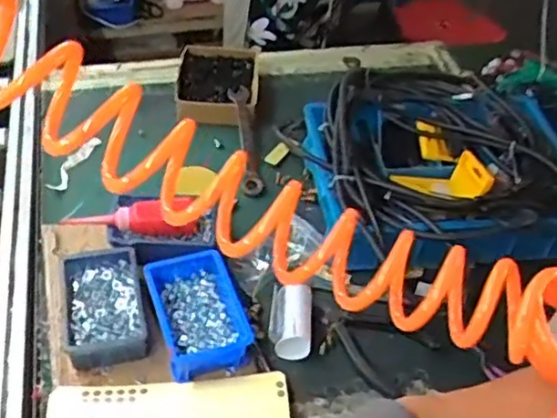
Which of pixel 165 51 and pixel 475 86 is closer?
pixel 475 86

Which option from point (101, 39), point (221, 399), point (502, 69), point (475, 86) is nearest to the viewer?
point (221, 399)

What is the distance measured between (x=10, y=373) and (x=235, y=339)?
277 mm

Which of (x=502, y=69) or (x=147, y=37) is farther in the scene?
(x=147, y=37)

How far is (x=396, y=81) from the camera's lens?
3.502 ft

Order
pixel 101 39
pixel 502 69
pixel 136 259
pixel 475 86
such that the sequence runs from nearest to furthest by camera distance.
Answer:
pixel 136 259, pixel 475 86, pixel 502 69, pixel 101 39

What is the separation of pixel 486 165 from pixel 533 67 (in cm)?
29.8

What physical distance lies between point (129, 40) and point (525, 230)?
64.26 inches

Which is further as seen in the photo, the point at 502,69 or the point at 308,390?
the point at 502,69

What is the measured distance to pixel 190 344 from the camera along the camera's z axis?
2.565ft

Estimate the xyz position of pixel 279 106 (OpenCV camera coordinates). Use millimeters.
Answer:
(1, -191, 1229)

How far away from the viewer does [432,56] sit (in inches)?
52.83

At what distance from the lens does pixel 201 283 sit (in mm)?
837

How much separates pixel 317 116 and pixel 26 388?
56.8 centimetres

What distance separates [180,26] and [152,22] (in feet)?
0.315

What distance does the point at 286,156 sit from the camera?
106.1 cm

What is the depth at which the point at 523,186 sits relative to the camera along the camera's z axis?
930 millimetres

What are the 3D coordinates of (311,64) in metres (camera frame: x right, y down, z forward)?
(0.063, -0.278, 1.272)

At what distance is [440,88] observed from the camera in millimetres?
1081

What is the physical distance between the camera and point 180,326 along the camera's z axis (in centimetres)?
79.9

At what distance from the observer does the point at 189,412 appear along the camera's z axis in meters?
0.736

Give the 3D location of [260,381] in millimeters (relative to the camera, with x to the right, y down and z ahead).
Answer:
(-21, 201, 766)

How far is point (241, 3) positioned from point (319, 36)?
0.979 ft
